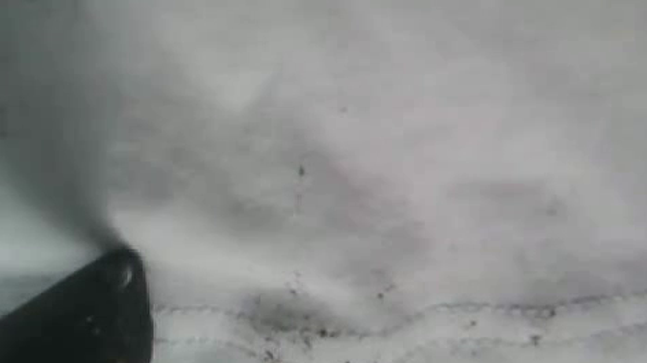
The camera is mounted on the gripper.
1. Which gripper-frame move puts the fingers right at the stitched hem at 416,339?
0.0 inches left, 0.3 inches down, 0.0 inches forward
